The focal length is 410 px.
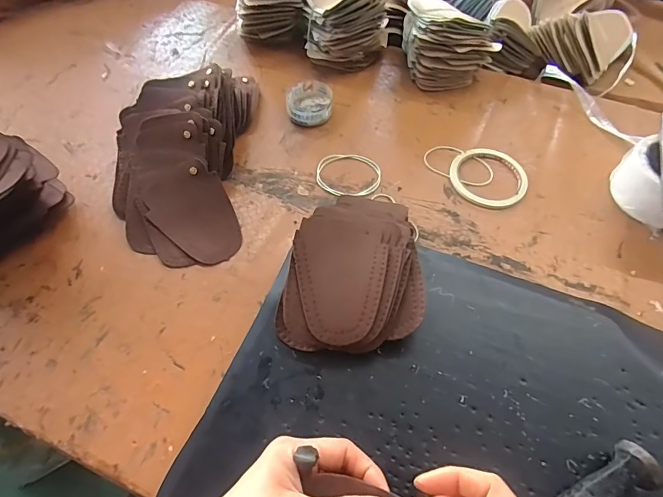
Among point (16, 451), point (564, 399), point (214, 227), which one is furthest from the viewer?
point (16, 451)

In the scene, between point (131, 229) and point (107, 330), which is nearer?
point (107, 330)

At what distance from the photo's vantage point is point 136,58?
657mm

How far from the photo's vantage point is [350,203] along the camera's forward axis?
46.6 centimetres

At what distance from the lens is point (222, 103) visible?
519 millimetres

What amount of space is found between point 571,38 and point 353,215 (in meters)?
0.488

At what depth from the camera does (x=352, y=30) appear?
0.594m

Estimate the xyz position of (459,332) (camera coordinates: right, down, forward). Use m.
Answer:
(0.122, 0.080, 0.392)

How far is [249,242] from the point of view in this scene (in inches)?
18.52

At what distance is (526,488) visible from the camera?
321 mm

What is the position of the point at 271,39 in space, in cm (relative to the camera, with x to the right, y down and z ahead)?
(-9.8, -33.9, 66.8)

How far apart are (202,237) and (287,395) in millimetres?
204

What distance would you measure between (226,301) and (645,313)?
43.3 centimetres

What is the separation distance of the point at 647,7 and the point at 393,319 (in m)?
0.794

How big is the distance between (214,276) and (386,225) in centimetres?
19.2

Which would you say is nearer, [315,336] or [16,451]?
[315,336]

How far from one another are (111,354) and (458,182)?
0.434 metres

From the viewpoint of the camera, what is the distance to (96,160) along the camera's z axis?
1.762ft

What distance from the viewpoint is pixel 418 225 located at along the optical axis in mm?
483

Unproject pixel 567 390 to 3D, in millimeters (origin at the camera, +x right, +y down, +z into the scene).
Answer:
(208, 126, 363)

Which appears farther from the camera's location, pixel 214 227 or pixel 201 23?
pixel 201 23

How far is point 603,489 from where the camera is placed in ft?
0.984

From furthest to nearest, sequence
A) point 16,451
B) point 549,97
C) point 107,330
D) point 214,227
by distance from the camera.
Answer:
point 16,451 > point 549,97 > point 214,227 > point 107,330
